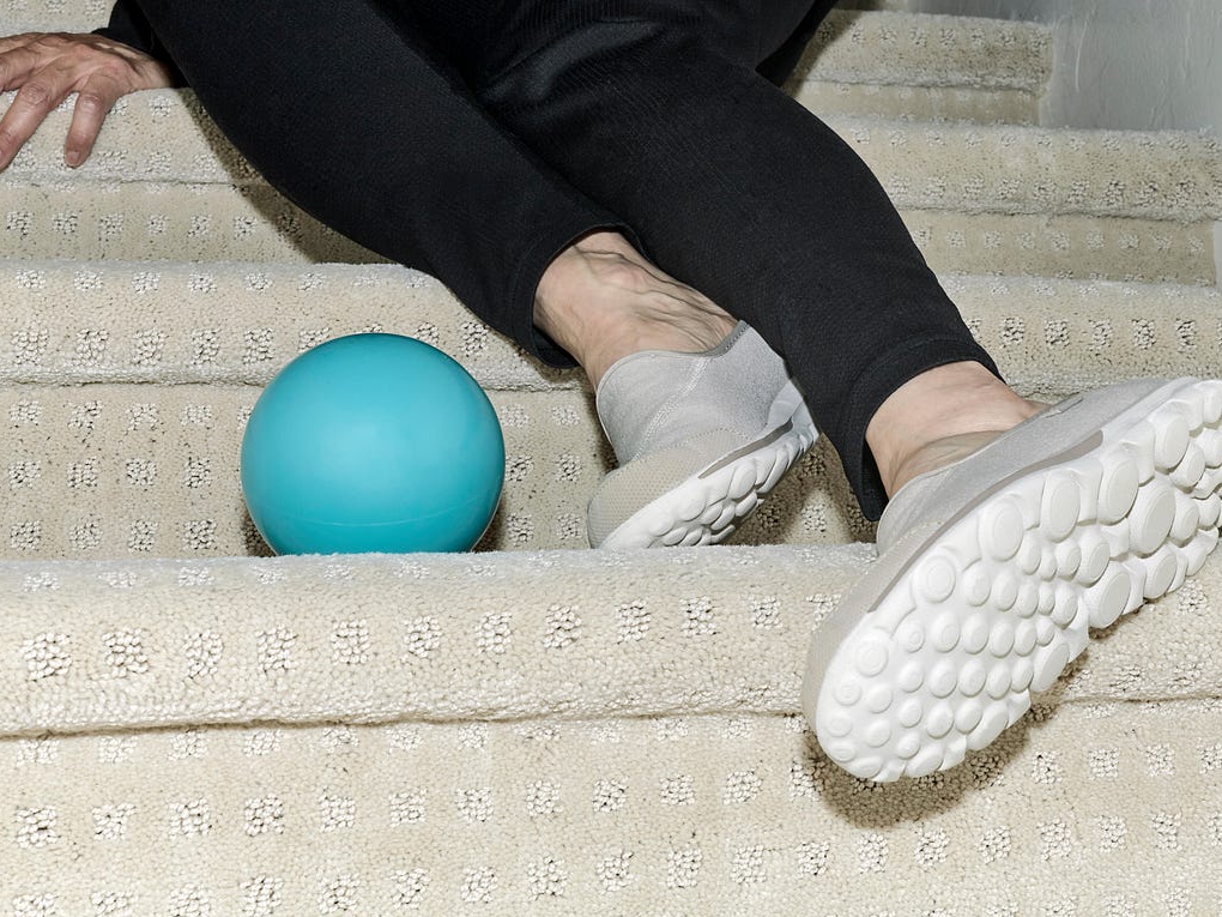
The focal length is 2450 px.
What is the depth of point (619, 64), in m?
1.395
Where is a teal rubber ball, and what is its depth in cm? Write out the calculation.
Location: (374, 452)
Opposite edges: (241, 456), (503, 446)
Size in pixels = sqrt((503 - 241)**2 + (456 - 446)**2) = 262 px
True size ~ 14.9 cm
Distance = focal length * true size / size in pixels = 2450 * 14.9 / 262 = 139.3 cm
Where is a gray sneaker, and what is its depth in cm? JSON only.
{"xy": [1016, 571], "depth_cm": 116.4}
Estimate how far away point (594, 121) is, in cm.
139.9
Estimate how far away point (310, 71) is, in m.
1.456
